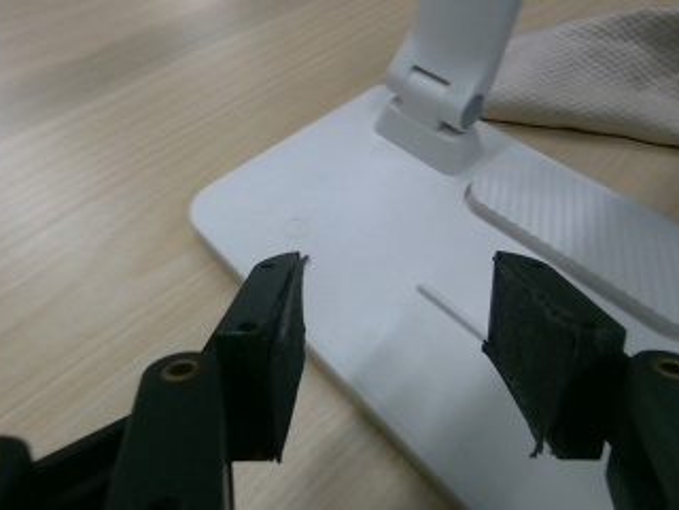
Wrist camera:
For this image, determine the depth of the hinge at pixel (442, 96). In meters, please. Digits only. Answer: 0.167
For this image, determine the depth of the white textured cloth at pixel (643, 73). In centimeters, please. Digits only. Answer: 21.4
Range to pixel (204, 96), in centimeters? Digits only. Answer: 25.3
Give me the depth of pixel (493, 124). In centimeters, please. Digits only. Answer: 22.9
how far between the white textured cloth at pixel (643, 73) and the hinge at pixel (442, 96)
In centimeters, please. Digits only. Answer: 12.3
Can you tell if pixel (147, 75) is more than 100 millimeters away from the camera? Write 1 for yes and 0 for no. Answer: 1
